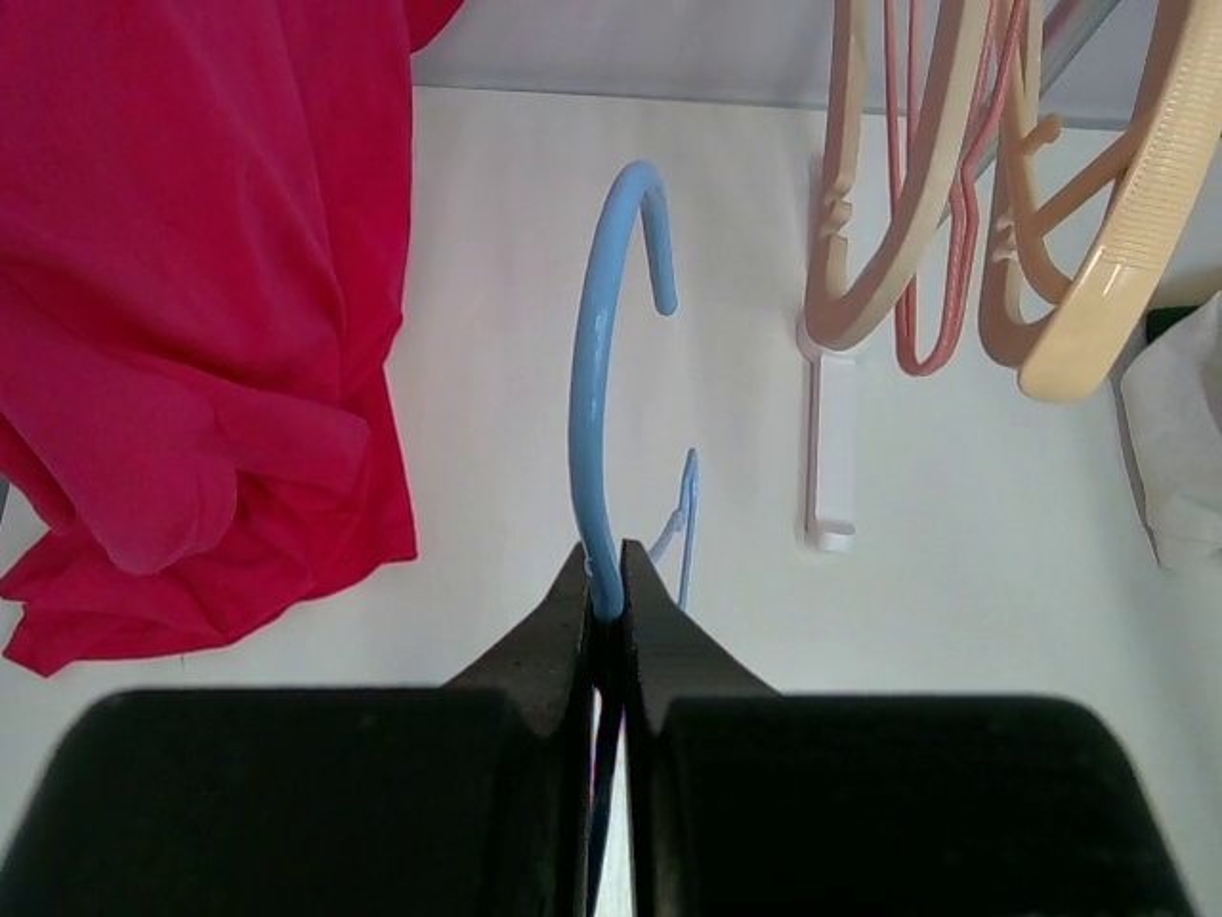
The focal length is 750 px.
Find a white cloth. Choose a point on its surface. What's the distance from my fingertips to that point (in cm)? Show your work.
Where the fingertips would meet: pixel (608, 553), depth ≈ 14.9 cm
White cloth: pixel (1173, 383), depth ≈ 60.7 cm
Ahead = object depth − fingertip depth = 60.7 − 14.9 = 45.8 cm
Right of the fingertips ≈ 45.9 cm
Down from the fingertips ≈ -8.5 cm
Straight-line distance = √(ahead² + right² + down²) = √(45.8² + 45.9² + (-8.5)²) = 65.4 cm
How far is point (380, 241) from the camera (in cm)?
54.4
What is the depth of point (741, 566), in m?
0.550
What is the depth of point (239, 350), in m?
0.370
